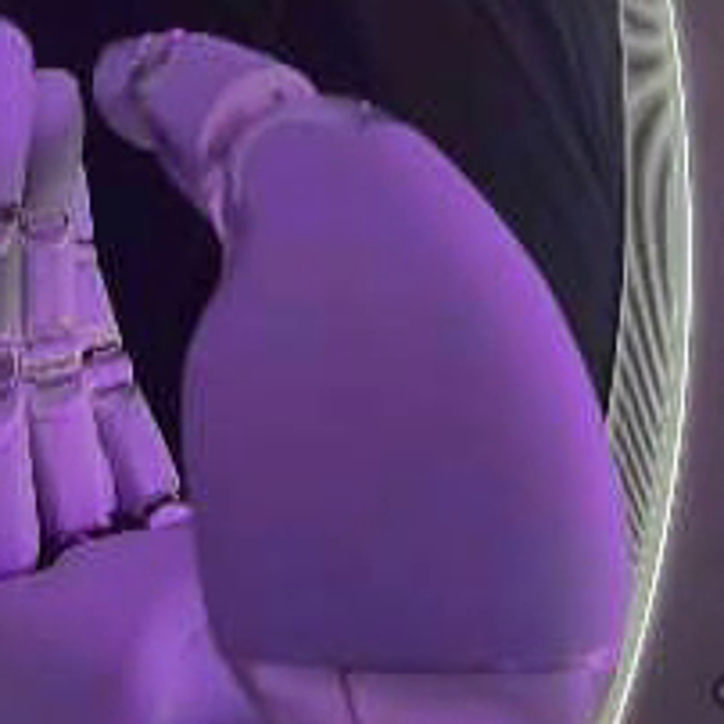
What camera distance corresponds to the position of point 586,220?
1405mm

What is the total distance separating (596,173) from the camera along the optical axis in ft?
4.750

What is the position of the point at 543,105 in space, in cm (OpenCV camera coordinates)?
(50.3, -50.1, 118.9)

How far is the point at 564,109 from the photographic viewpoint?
1.274 meters

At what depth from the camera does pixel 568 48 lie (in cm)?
128.5

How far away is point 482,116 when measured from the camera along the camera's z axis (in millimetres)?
992

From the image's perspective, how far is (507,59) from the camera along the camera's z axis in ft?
3.472

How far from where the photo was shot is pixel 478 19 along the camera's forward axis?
972mm

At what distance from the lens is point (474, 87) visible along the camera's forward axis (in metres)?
0.969

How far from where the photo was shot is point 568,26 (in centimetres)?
128.9

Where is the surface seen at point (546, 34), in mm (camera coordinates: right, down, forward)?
(553, -671, 1193)
